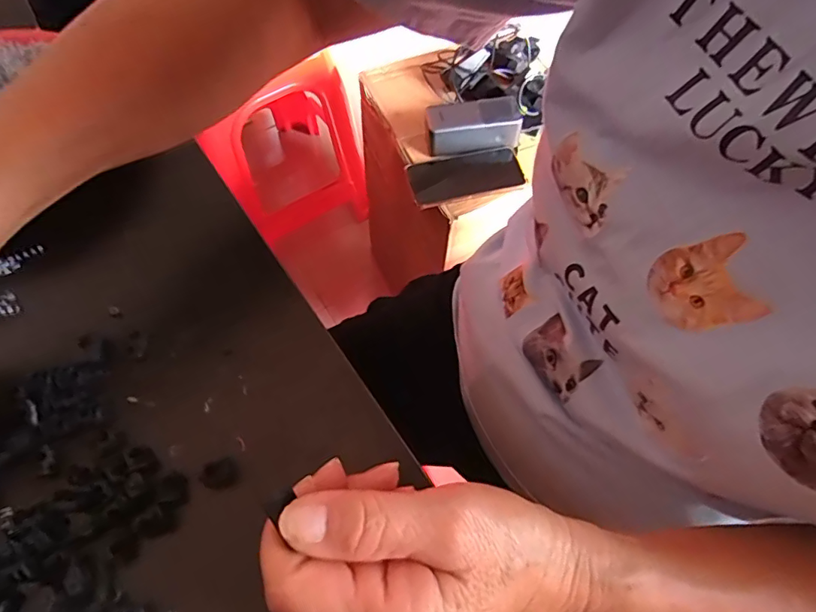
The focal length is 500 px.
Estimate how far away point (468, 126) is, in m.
0.68
